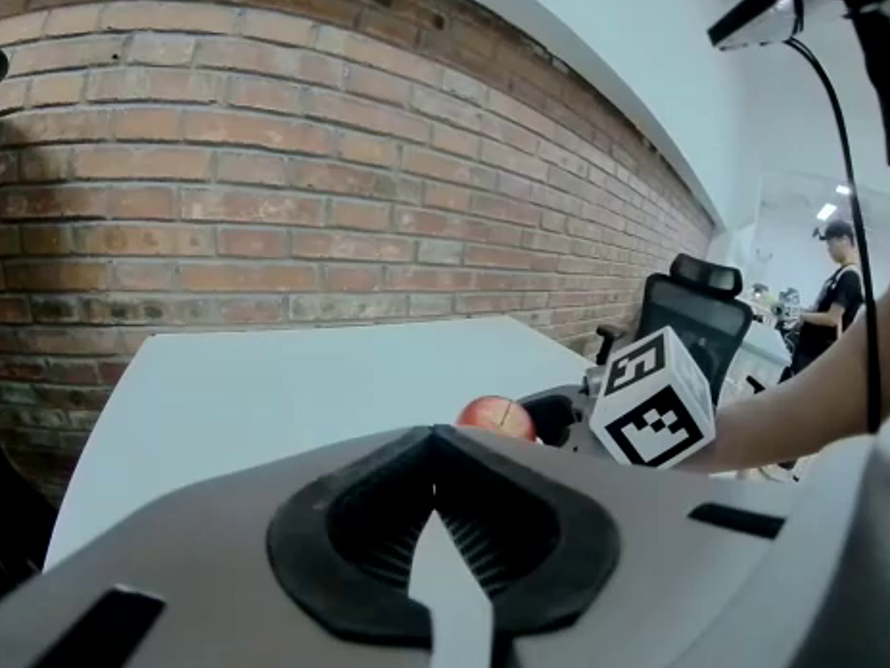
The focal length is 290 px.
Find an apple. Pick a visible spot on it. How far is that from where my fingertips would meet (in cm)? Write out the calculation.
Where the fingertips would meet: at (451, 427), depth ≈ 11.0 cm
Apple: at (493, 419), depth ≈ 24.1 cm
Ahead = object depth - fingertip depth = 24.1 - 11.0 = 13.1 cm
Right of the fingertips ≈ 4.7 cm
Down from the fingertips ≈ 5.7 cm
Distance = √(ahead² + right² + down²) = √(13.1² + 4.7² + 5.7²) = 15.0 cm
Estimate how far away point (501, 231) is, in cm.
66.6
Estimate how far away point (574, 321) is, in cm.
97.3
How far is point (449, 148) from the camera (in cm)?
53.3
